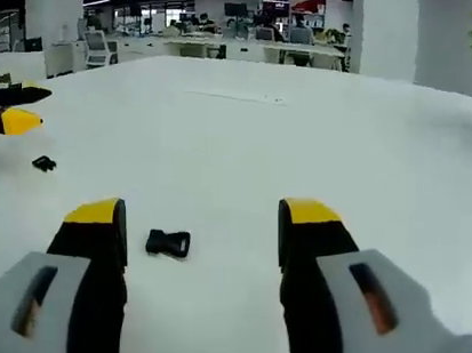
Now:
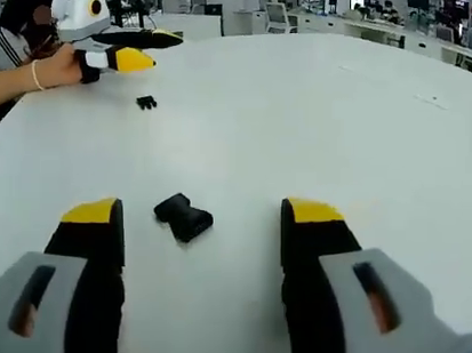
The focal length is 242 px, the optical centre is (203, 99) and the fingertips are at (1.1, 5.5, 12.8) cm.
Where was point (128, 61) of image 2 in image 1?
[15, 122]
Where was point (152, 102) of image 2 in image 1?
[50, 162]
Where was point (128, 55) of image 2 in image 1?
[14, 116]
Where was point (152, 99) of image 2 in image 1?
[48, 159]
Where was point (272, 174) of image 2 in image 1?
[192, 201]
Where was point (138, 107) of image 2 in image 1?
[39, 170]
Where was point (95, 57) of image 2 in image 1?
out of view
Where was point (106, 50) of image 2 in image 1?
out of view
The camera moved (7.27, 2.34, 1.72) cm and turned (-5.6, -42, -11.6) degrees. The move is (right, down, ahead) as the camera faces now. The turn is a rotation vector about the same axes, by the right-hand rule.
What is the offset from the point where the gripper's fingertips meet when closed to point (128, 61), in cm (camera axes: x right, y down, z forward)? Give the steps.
Same point in image 1: (15, 122)
Lens distortion: too large to triangulate
Depth ~ 29.3 cm
Right of the camera ~ -9.5 cm
Down from the camera ~ -4.8 cm
From the fingertips = (right, down, depth) - fingertips = (-9.5, -4.8, 29.3) - (1.1, 5.5, 12.8) = (-10.6, -10.3, 16.5) cm
Would the fingertips close on that exact spot? no
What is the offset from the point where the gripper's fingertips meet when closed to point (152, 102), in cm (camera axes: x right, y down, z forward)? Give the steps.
Same point in image 1: (50, 162)
Lens distortion: too large to triangulate
Depth ~ 28.3 cm
Right of the camera = (x - centre x) * depth / focal length = (152 - 203) * 28.3 / 242 = -6.0 cm
Down from the camera = (y - centre y) * depth / focal length = (102 - 99) * 28.3 / 242 = 0.4 cm
From the fingertips = (right, down, depth) - fingertips = (-6.0, 0.4, 28.3) - (1.1, 5.5, 12.8) = (-7.1, -5.1, 15.5) cm
Would the fingertips close on that exact spot? no
